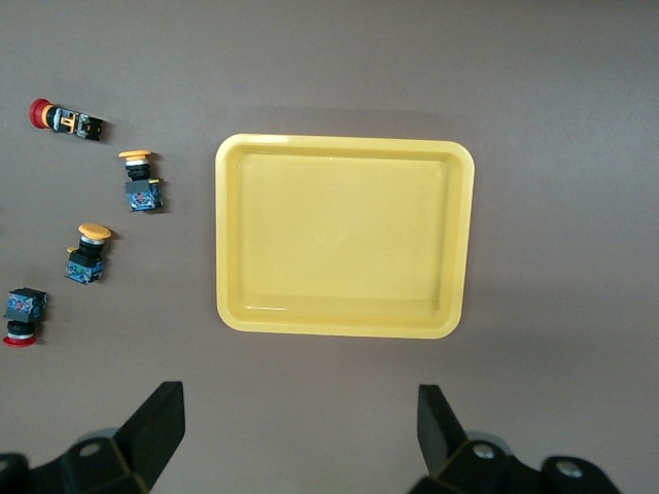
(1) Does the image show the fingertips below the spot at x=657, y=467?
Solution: No.
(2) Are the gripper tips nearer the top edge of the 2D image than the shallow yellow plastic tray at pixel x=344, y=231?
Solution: No.
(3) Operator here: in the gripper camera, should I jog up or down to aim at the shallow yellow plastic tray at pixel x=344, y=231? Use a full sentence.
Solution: In the camera picture, the vertical way to aim at the shallow yellow plastic tray is up.
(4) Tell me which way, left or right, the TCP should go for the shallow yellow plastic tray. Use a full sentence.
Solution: From the hand's current position, the shallow yellow plastic tray is to the right.
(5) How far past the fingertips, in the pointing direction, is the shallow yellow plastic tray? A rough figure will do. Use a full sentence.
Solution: The along-axis distance from the fingertips to the shallow yellow plastic tray works out to 39 centimetres.
